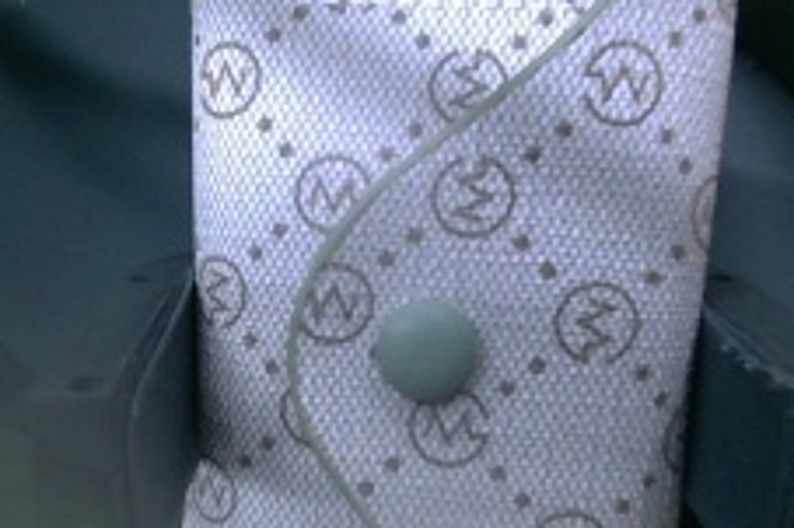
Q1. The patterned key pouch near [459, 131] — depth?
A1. 3 inches.

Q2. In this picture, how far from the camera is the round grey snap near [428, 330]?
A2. 3 inches.

